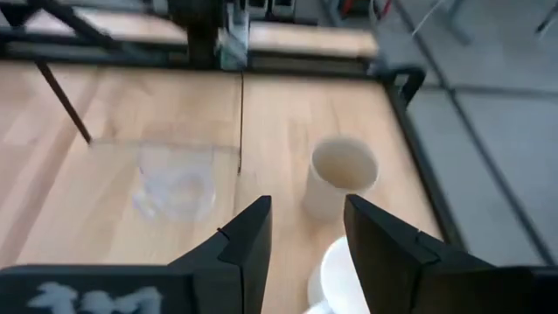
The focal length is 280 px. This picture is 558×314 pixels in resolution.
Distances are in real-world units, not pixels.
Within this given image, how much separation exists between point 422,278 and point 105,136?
1.546 ft

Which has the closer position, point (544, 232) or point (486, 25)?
point (544, 232)

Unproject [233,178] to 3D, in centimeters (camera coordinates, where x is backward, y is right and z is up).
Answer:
(-35.9, -5.7, -2.8)

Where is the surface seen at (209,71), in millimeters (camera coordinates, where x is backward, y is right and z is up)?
(-532, -131, 161)

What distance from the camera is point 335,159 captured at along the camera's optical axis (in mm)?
344

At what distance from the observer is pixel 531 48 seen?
8.124 ft

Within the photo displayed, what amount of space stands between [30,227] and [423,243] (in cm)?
43.2

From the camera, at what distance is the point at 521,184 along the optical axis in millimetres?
1573

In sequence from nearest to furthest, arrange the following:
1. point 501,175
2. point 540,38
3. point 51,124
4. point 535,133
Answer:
point 51,124 → point 501,175 → point 535,133 → point 540,38

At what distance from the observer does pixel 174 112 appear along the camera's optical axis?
46.6 cm

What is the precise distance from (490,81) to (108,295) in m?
2.705

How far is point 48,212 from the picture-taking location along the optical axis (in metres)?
0.348

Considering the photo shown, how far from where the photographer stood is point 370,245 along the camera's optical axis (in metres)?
0.081

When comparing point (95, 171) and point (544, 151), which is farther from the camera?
point (544, 151)

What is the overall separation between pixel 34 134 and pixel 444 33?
293.2 centimetres

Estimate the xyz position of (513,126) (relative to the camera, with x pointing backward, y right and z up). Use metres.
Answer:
(-1.847, 1.557, 0.203)

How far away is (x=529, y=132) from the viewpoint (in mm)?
1831

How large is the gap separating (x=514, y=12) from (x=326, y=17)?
6.902 ft

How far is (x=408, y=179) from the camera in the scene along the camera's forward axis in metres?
0.440

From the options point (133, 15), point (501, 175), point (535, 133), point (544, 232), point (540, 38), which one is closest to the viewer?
point (133, 15)

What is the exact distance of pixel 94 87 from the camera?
47.8cm

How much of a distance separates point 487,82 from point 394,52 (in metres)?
0.730

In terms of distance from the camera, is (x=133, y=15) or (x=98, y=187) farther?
(x=133, y=15)
